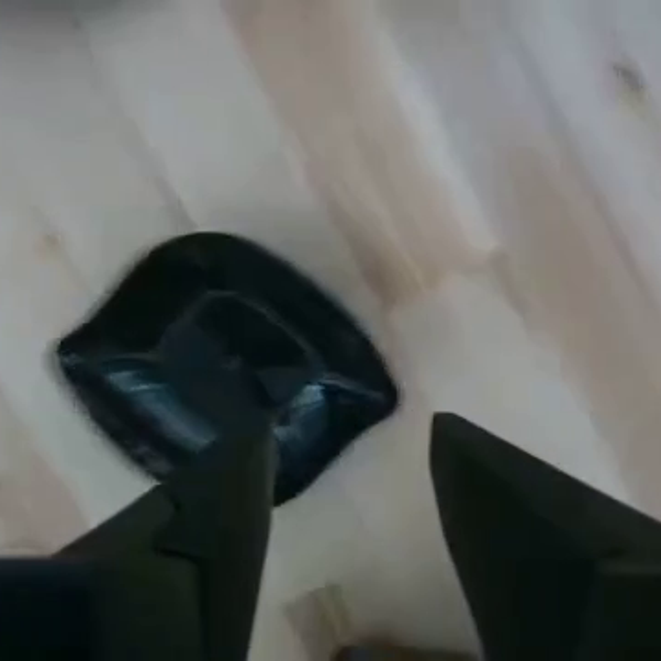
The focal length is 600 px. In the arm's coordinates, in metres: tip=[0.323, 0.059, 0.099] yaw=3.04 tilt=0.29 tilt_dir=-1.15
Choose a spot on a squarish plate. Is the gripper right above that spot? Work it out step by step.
Squarish plate: pixel (232, 379)
Spot straight below the gripper: (366, 369)
Gap right in the picture ~ -0.041 m
Gap up in the picture ~ -0.003 m
Picture right, in the arm's axes = (cos(yaw), sin(yaw)) = (cos(3.04), sin(3.04)) = (-0.995, 0.101)
Picture up, in the arm's axes = (-sin(yaw), cos(yaw)) = (-0.101, -0.995)
Move = gap right * picture right + gap up * picture up = -0.041 * (-0.995, 0.101) + (-0.003) * (-0.101, -0.995) = (0.041, -0.001) m
New position = tip + move = (0.323, 0.059) + (0.041, -0.001) = (0.364, 0.058) m
Length of the move = sqrt(0.041**2 + (-0.001)**2) = 0.041 m
Lined up (within 0.02 m)? 0.041 >= 0.02, so no
